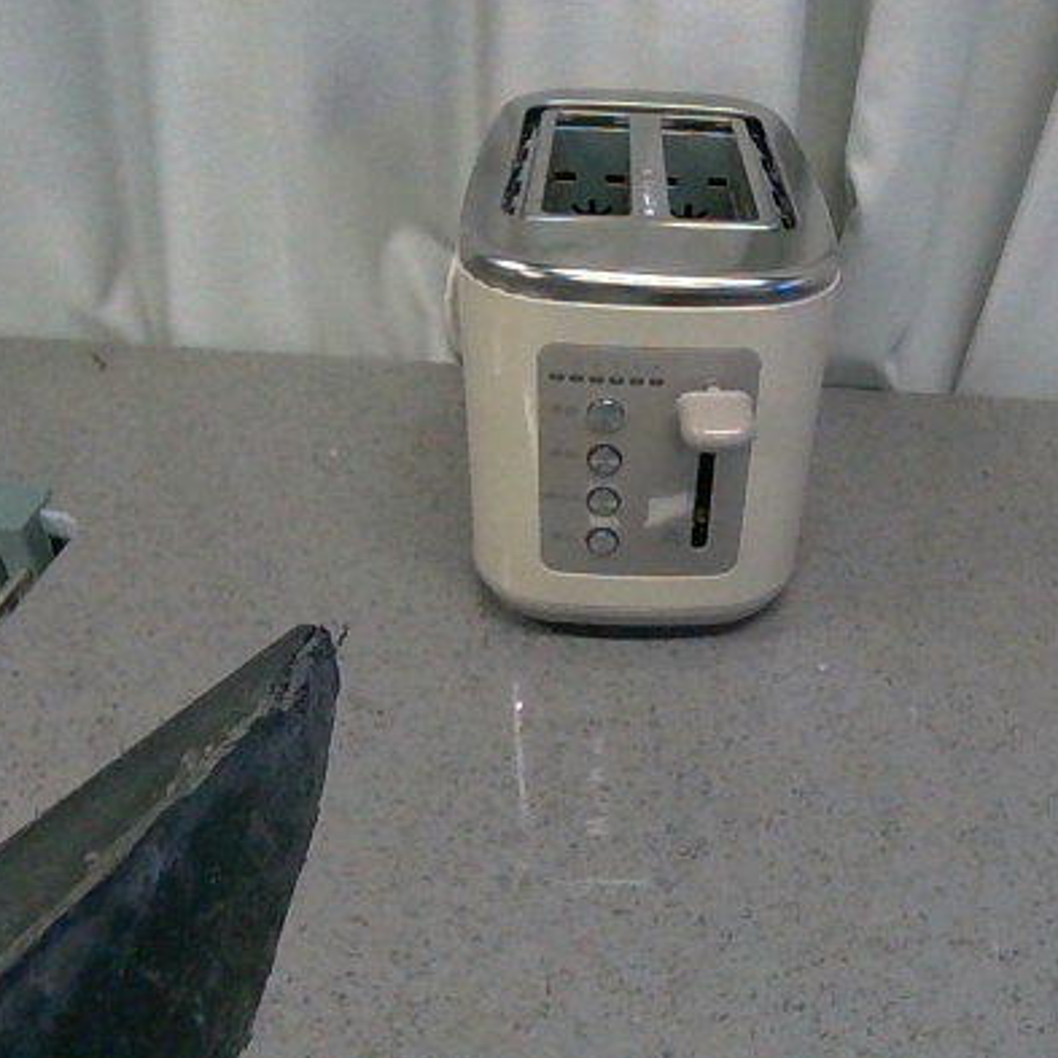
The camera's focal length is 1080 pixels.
1. 200 millimetres: is the toaster wider than that? (yes/no)
No
2. What is the depth value of the toaster? Roughly is fine. Spell it out.
Three hundred eighty-nine millimetres
